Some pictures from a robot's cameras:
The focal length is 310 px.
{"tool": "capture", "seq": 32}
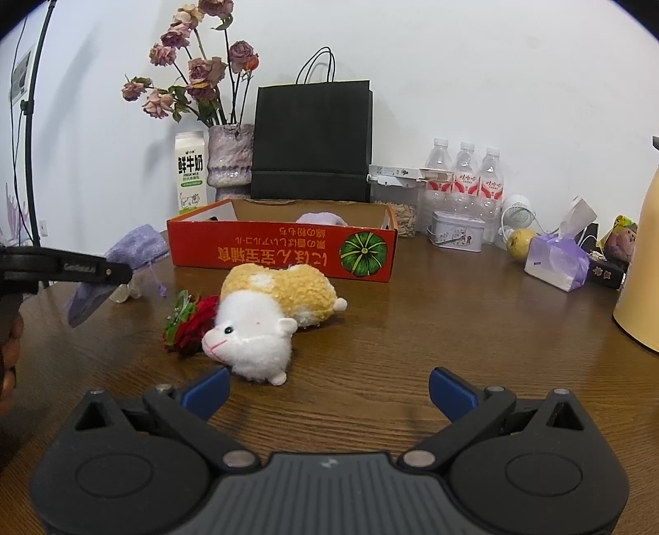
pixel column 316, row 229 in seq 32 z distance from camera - 14.9 inches
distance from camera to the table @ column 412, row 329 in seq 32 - 11.6 inches
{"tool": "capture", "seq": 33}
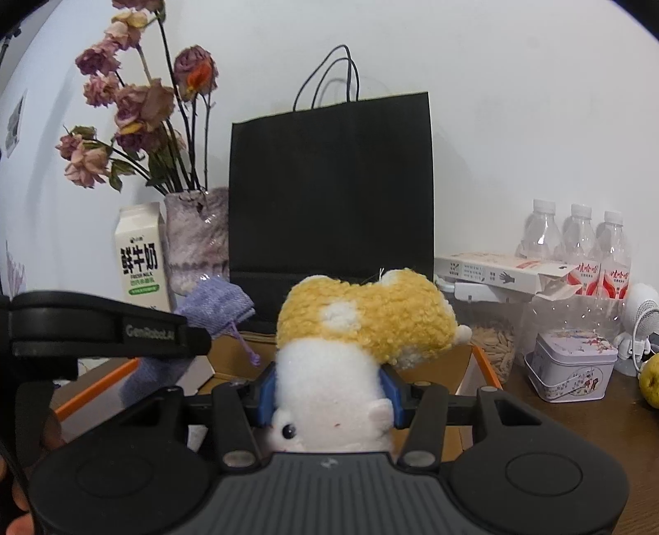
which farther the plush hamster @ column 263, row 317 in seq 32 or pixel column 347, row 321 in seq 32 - pixel column 347, row 321 in seq 32
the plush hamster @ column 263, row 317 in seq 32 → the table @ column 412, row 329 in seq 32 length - 6.1 inches
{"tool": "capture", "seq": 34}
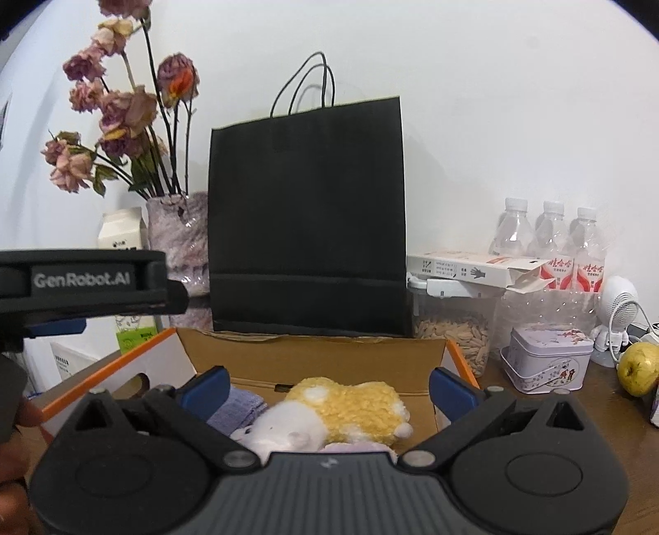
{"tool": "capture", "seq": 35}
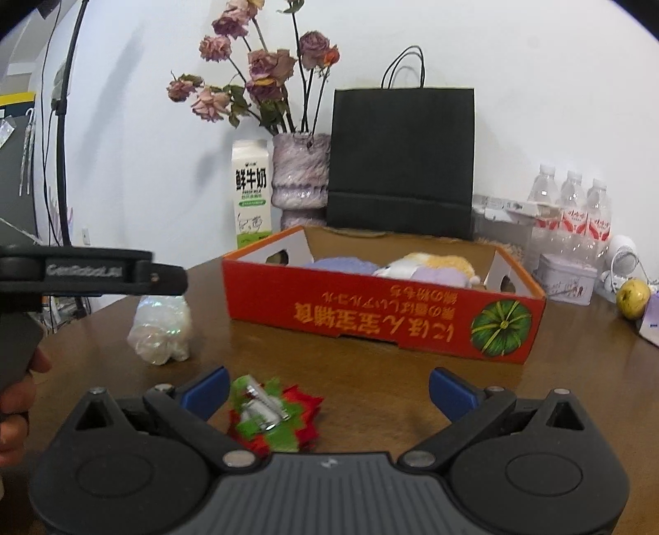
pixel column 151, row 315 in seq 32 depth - 11.6 inches
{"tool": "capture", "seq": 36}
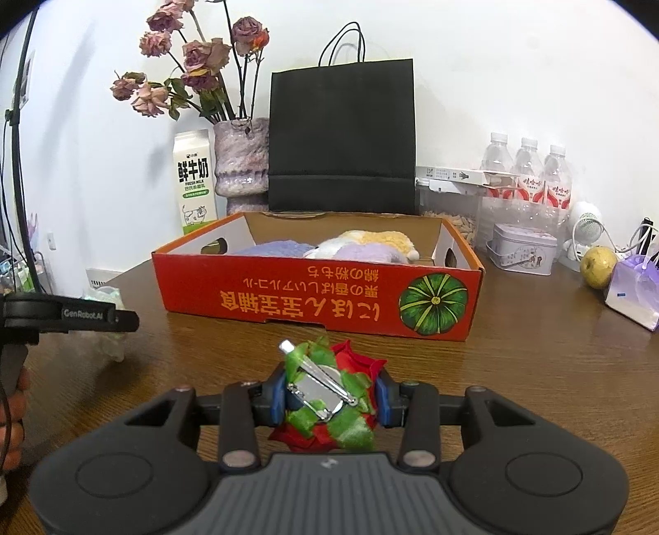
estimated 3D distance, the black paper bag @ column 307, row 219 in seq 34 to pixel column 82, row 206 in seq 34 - 27.7 inches
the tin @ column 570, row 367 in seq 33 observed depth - 10.1 inches
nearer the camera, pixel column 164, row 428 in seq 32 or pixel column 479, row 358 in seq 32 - pixel column 164, row 428 in seq 32
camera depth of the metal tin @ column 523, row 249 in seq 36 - 16.3 inches
